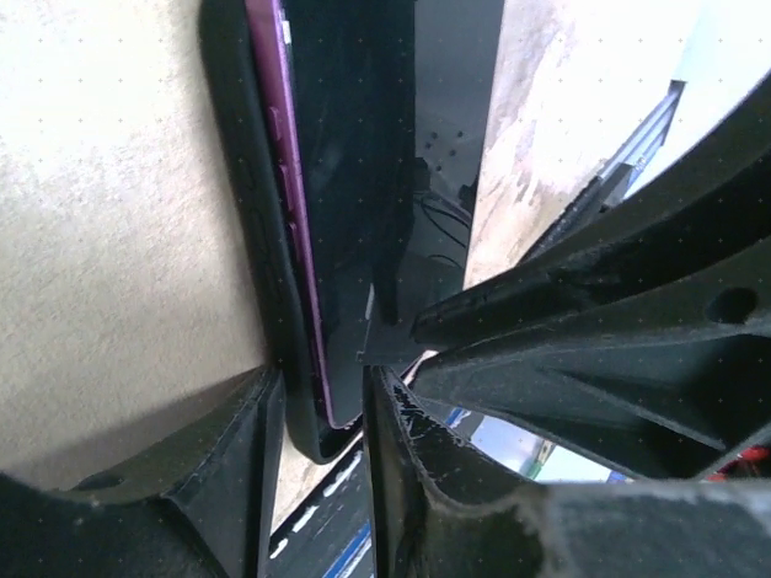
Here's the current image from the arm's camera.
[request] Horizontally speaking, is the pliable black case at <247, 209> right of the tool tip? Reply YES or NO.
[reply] NO
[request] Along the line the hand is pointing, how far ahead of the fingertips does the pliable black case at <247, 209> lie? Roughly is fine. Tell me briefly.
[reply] Looks like 1 centimetre.
